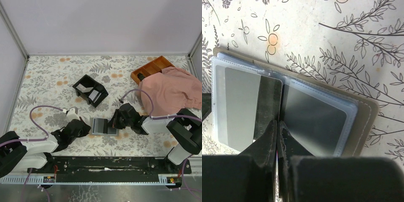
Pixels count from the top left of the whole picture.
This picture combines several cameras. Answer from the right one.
Operator: Along the viewing direction, how far away is the open card holder @ x=364, y=124? Give it in cm.
Robot: 11.8 centimeters.
Operator: Compute the depth of the spot at pixel x=312, y=67 in camera coordinates. Give it in cm.
Robot: 12.8 centimeters.
Operator: Report the depth value at the spot at pixel x=387, y=150. Give it in cm.
Robot: 11.5 centimeters.
Operator: how far away is the spot at pixel x=339, y=67 from the spot at pixel x=221, y=122
Give it in cm.
Robot: 13.2 centimeters.
